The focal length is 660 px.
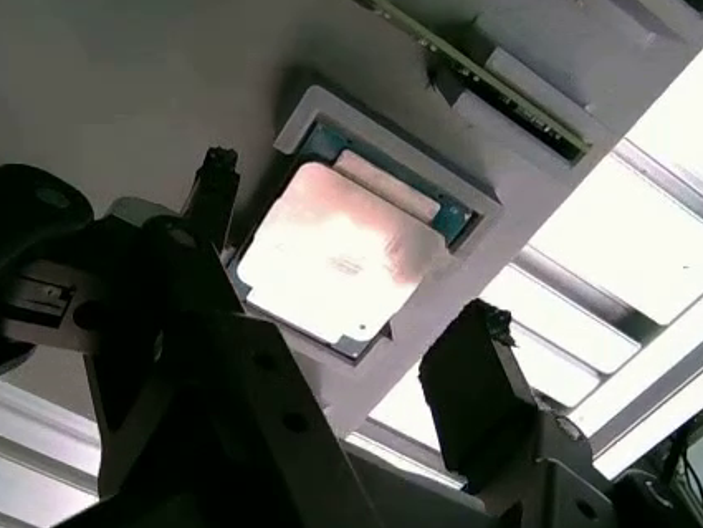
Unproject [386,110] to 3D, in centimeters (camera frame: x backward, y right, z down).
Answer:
(-16.5, 0.8, -3.7)

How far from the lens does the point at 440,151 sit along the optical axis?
0.559 feet

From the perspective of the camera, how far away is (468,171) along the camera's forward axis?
0.567 feet

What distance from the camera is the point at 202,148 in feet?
0.548

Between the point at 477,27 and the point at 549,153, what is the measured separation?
34 millimetres

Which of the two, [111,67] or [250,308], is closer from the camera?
[111,67]

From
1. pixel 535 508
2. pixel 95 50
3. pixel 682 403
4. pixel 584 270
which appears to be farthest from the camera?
pixel 682 403

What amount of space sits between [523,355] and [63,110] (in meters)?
0.153

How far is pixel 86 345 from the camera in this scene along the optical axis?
101mm

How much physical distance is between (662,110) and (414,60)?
6.7 cm

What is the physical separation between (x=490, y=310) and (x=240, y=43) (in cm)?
8.4

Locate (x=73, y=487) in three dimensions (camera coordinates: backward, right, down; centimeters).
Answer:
(-23.4, -10.4, 8.4)

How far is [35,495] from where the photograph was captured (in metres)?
0.235

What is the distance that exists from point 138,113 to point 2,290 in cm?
8.4

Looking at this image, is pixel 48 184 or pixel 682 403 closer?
pixel 48 184

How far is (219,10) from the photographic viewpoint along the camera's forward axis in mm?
152

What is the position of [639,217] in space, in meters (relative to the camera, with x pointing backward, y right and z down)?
(-0.192, 0.080, -0.013)

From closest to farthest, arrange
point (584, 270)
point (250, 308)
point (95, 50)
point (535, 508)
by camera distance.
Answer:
point (535, 508) < point (95, 50) < point (250, 308) < point (584, 270)

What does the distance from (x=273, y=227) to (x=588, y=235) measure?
0.092 meters

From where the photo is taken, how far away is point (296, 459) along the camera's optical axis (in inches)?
2.82

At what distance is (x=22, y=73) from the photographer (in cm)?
15.6

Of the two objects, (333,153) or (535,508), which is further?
(333,153)

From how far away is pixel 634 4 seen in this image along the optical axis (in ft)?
0.458
